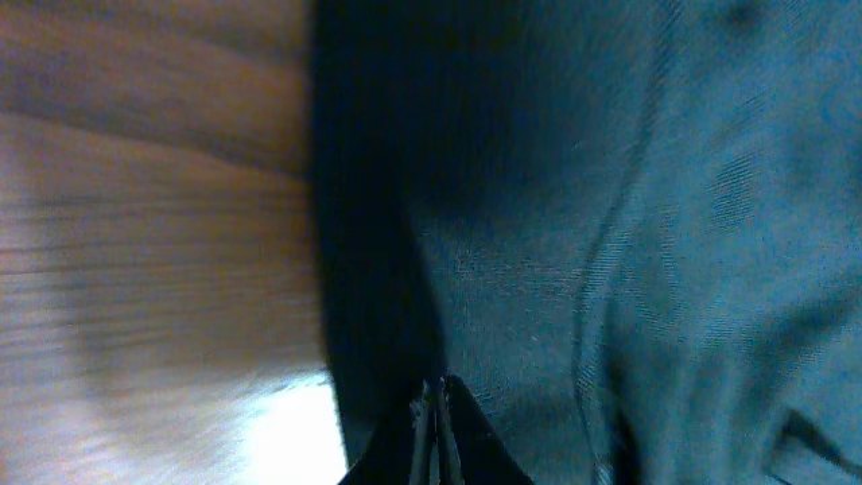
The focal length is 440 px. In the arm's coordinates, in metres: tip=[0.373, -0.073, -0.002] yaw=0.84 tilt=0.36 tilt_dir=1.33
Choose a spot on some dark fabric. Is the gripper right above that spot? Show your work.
Dark fabric: at (606, 143)
Where the gripper would land: (419, 377)
Error right in the image ≈ 0.045 m
Error up in the image ≈ 0.054 m
Image right, in the arm's axes = (cos(yaw), sin(yaw)) = (cos(0.84), sin(0.84)) = (0.667, 0.745)
Image up, in the arm's axes = (-sin(yaw), cos(yaw)) = (-0.745, 0.667)
Move = error right × image right + error up × image up = 0.045 × (0.667, 0.745) + 0.054 × (-0.745, 0.667) = (-0.010, 0.070) m
Goal = tip + move = (0.373, -0.073) + (-0.010, 0.070) = (0.363, -0.003) m
Length of the move = √((-0.010)² + 0.070²) = 0.071 m
Lined up (within 0.02 m)? 0.071 ≥ 0.02, so no
